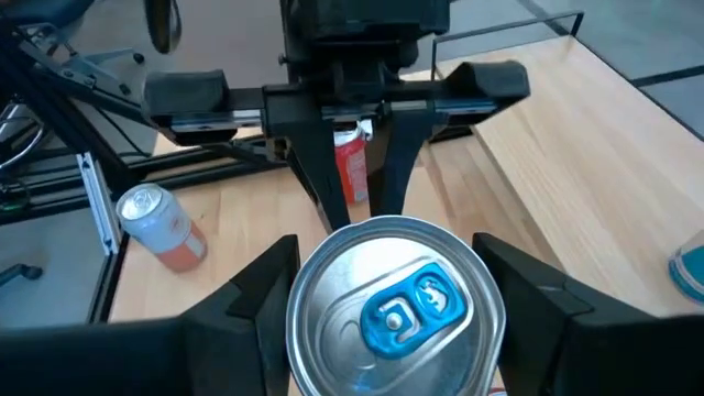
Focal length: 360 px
**Given the spot at x=455, y=306 and the spot at x=79, y=51, return the one closer to the camera. Answer in a sentence.**
When the spot at x=455, y=306 and the spot at x=79, y=51 are compared by distance to the camera, the closer is the spot at x=455, y=306.

**For this image, determine the depth of the spot at x=312, y=371. Answer in a sentence.**
Looking through the camera, the spot at x=312, y=371 is about 3.0 inches away.

**Tell me the distance between the spot at x=312, y=371 and the spot at x=300, y=273. Answer in a sentence.**
The vector from the spot at x=312, y=371 to the spot at x=300, y=273 has a length of 0.8 inches.

**between the spot at x=631, y=51 and the spot at x=342, y=307 which is further from camera
Answer in a sentence.**
Of the spot at x=631, y=51 and the spot at x=342, y=307, the camera is farther from the spot at x=631, y=51.

**Distance of the spot at x=509, y=57 from the lens? Answer in a sentence.**
The distance from the camera to the spot at x=509, y=57 is 18.7 inches.

**What's the distance from my viewpoint to the spot at x=300, y=273? Tell me briefly.**
The depth at the spot at x=300, y=273 is 3.2 inches.

